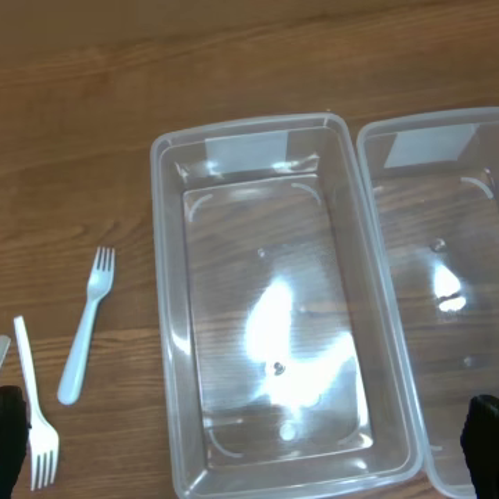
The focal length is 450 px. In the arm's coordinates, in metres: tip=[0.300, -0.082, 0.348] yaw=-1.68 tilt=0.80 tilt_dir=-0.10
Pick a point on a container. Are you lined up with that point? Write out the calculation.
Container: at (291, 415)
Spot straight below the gripper: (251, 412)
Gap right in the picture ≈ 0.039 m
Gap up in the picture ≈ -0.003 m
Picture right, in the arm's axes = (cos(yaw), sin(yaw)) = (cos(-1.68), sin(-1.68)) = (-0.109, -0.994)
Picture up, in the arm's axes = (-sin(yaw), cos(yaw)) = (0.994, -0.109)
Move = gap right × picture right + gap up × picture up = 0.039 × (-0.109, -0.994) + (-0.003) × (0.994, -0.109) = (-0.007, -0.038) m
Target = tip + move = (0.300, -0.082) + (-0.007, -0.038) = (0.293, -0.120) m
Length of the move = √((-0.007)² + (-0.038)²) = 0.039 m
Lined up (within 0.02 m)? 0.039 ≥ 0.02, so no
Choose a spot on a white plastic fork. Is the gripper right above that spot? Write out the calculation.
White plastic fork: at (100, 282)
Spot straight below the gripper: (251, 412)
Gap right in the picture ≈ -0.160 m
Gap up in the picture ≈ 0.128 m
Picture right, in the arm's axes = (cos(yaw), sin(yaw)) = (cos(-1.68), sin(-1.68)) = (-0.109, -0.994)
Picture up, in the arm's axes = (-sin(yaw), cos(yaw)) = (0.994, -0.109)
Move = gap right × picture right + gap up × picture up = -0.160 × (-0.109, -0.994) + 0.128 × (0.994, -0.109) = (0.145, 0.145) m
Target = tip + move = (0.300, -0.082) + (0.145, 0.145) = (0.445, 0.063) m
Length of the move = √(0.145² + 0.145²) = 0.205 m
Lined up (within 0.02 m)? 0.205 ≥ 0.02, so no
